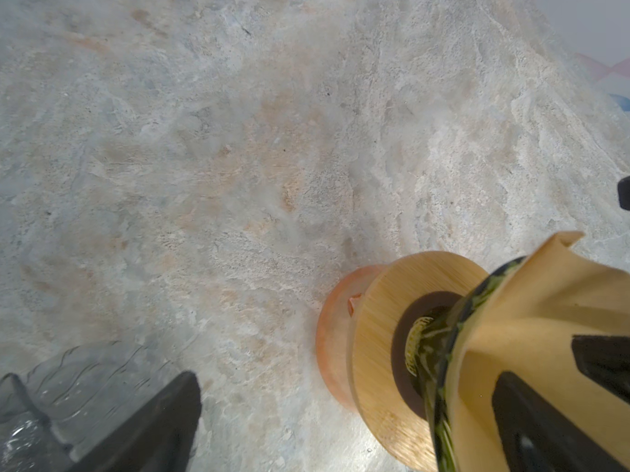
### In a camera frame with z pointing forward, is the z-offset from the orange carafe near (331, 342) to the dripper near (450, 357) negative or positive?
negative

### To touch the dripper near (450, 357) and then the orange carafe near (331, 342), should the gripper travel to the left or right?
left

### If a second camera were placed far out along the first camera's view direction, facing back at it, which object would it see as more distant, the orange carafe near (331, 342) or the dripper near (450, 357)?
the dripper

